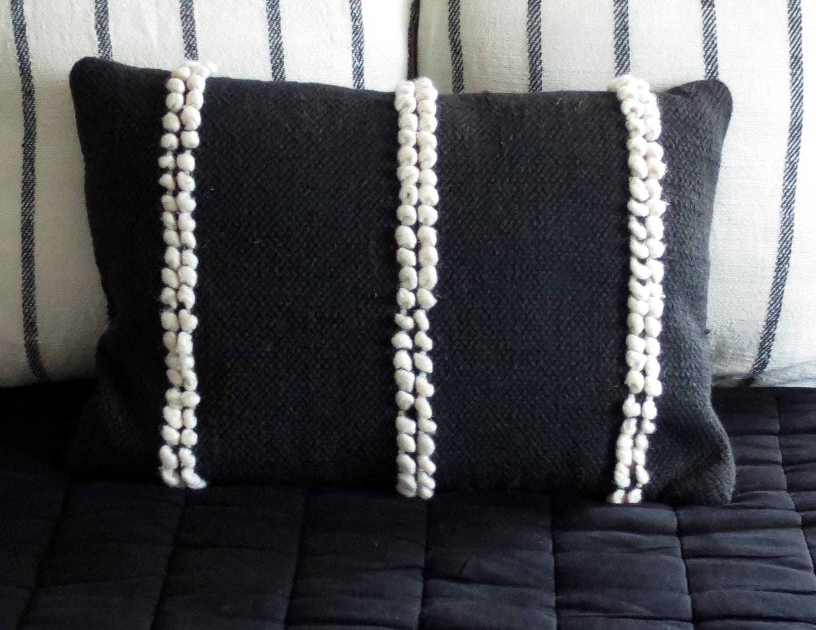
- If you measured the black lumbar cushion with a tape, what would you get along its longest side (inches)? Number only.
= 18
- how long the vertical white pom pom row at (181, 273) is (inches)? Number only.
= 12
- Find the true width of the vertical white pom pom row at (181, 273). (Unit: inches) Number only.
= 1
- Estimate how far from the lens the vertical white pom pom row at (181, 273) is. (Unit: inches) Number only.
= 41
